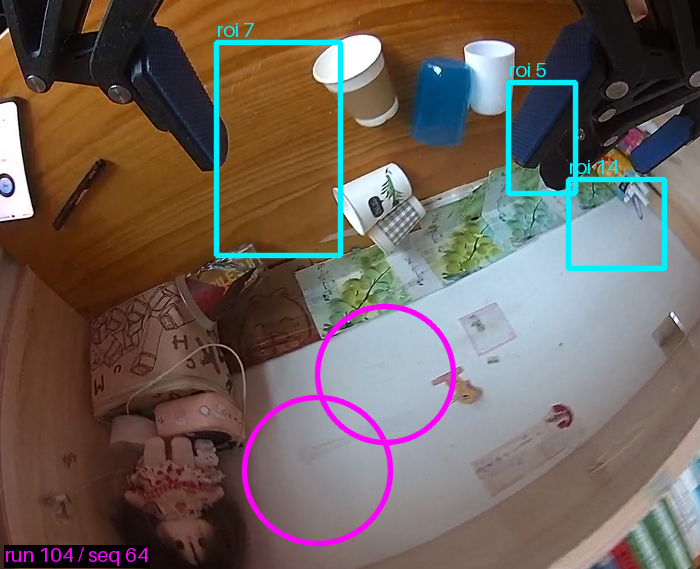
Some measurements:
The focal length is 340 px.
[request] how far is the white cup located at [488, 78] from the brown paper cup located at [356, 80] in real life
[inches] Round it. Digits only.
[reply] 7
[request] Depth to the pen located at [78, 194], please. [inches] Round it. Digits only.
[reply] 11
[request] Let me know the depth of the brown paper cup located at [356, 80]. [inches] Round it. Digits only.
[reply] 11
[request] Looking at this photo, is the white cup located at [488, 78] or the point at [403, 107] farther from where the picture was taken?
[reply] point at [403, 107]
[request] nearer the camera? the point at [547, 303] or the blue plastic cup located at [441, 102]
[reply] blue plastic cup located at [441, 102]
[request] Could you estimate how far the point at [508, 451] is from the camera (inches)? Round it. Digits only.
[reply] 15
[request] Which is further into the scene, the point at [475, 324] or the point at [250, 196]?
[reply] point at [475, 324]
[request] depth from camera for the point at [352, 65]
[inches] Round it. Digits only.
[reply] 11
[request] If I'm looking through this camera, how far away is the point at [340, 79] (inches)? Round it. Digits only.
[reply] 11
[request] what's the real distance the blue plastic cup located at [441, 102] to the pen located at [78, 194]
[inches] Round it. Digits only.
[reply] 17
